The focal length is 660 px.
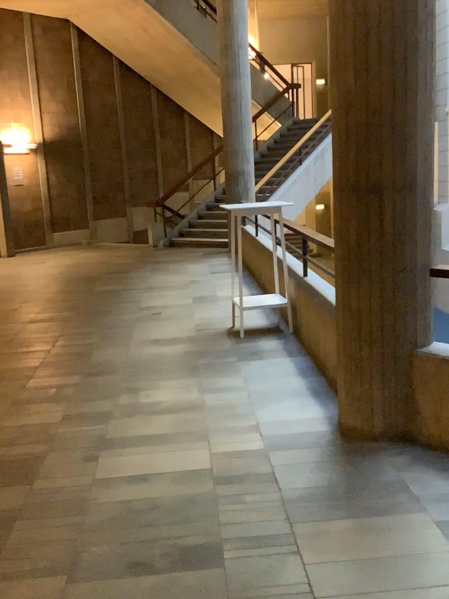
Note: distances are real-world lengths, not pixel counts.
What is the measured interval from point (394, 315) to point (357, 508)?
1.04 meters

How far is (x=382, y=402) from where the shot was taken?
3.59 metres

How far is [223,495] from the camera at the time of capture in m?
3.13

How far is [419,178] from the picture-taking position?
3406 millimetres

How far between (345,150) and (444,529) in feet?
6.22

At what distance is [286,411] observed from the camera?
163 inches

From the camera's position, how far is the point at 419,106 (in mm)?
3294

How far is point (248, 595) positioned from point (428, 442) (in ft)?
5.08

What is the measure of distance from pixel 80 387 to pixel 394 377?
2.28 m

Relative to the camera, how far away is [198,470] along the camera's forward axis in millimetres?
3395

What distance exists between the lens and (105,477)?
3372 millimetres

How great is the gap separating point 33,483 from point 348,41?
273 centimetres

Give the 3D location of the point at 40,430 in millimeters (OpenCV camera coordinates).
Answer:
(-1106, 784, 4023)

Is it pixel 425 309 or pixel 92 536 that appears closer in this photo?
pixel 92 536

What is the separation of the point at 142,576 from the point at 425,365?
184 centimetres

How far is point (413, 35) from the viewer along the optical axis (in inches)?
126

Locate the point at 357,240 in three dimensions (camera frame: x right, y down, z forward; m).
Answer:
(0.72, -0.32, 3.55)

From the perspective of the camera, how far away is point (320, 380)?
465 cm

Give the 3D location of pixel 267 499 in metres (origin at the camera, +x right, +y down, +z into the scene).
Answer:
(0.20, 0.92, 3.08)
